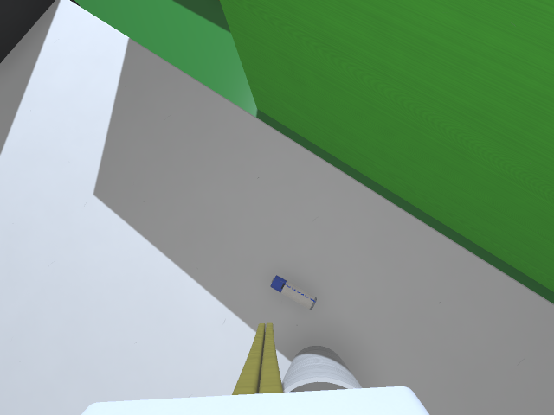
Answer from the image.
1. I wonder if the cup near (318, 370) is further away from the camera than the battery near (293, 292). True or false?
False.
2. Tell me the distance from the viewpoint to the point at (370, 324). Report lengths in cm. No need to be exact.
26 centimetres.
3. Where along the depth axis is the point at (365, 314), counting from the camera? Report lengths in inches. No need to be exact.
10 inches.
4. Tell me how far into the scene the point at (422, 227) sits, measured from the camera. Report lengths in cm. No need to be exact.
27 centimetres.
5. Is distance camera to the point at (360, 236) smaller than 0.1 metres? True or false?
False.
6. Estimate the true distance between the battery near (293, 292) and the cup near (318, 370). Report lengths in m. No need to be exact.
0.08 metres.
